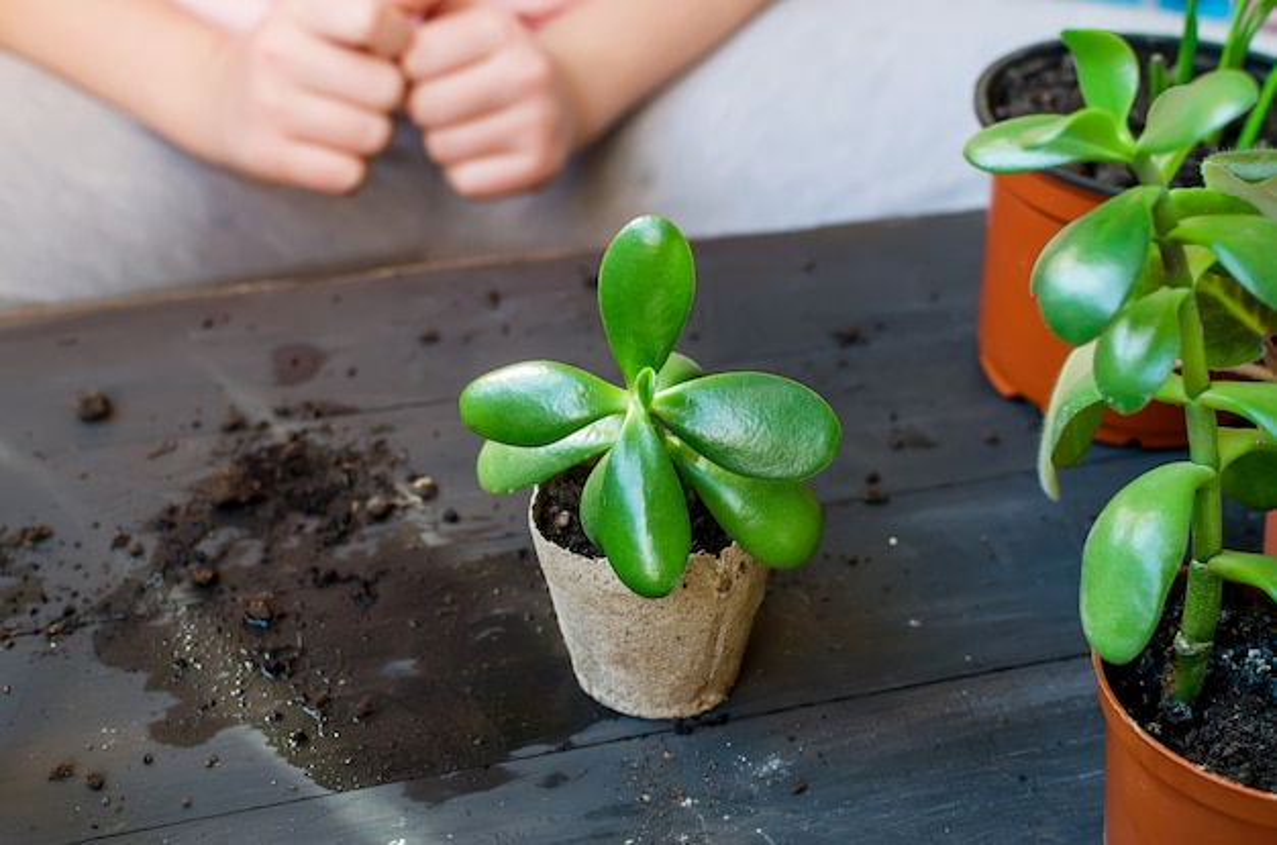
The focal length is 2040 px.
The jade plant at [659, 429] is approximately 0.087 metres in width.
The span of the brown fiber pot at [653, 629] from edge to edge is 0.053 metres.
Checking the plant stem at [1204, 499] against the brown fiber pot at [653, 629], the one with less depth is the plant stem.
